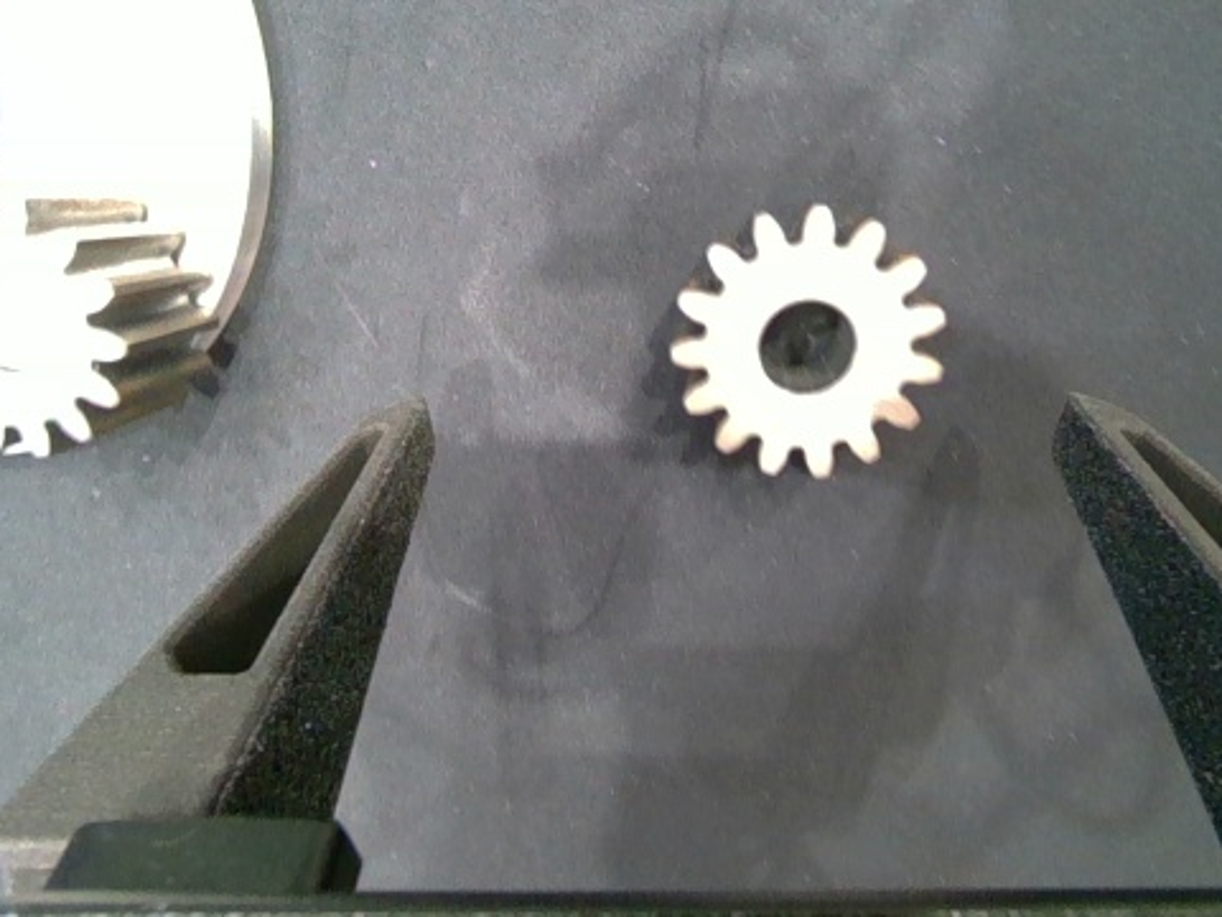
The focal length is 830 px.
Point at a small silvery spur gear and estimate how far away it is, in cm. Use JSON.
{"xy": [805, 360], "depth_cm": 15.0}
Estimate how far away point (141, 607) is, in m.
0.18
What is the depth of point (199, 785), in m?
0.07
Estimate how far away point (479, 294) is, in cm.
15.2
